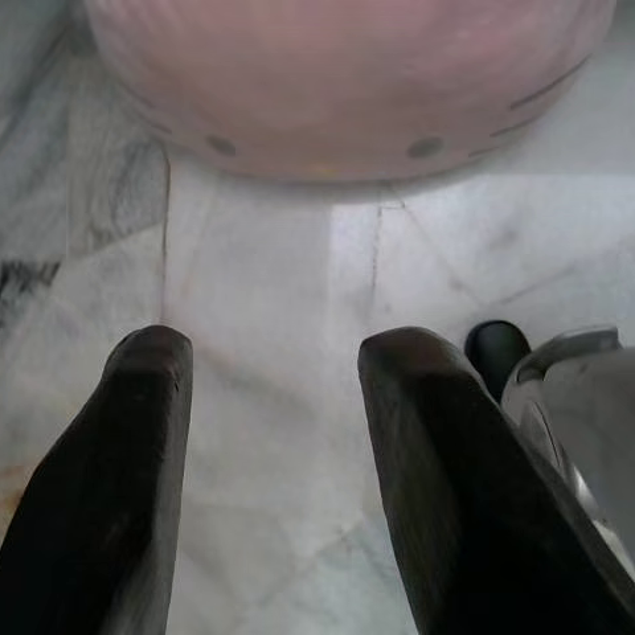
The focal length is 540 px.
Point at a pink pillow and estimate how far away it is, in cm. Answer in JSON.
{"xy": [341, 80], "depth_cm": 38.8}
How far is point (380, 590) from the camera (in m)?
0.626
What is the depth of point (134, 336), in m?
0.094
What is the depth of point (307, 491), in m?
0.642
